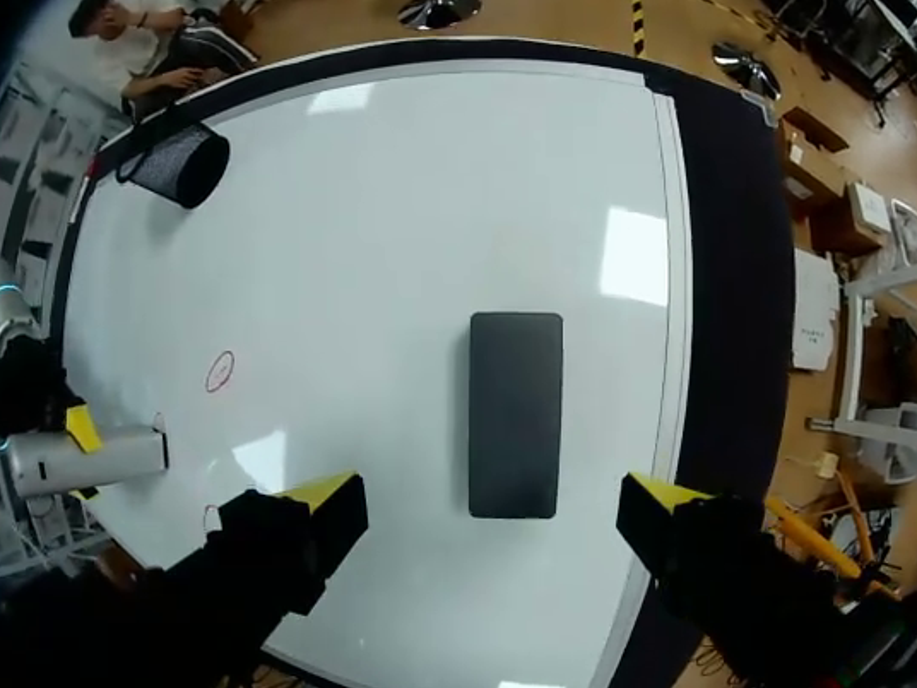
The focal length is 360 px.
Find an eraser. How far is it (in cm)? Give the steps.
Pixel: (515, 391)
Endpoints: (513, 518), (516, 312)
Size in the image = sqrt((516 - 513)**2 + (518 - 312)**2) = 206 px
Real size ~ 10.9 cm
Distance = focal length * real size / size in the image = 360 * 10.9 / 206 = 19.0 cm
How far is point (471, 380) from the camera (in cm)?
18.5
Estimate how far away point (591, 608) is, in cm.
20.5
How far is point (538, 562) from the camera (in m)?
0.21
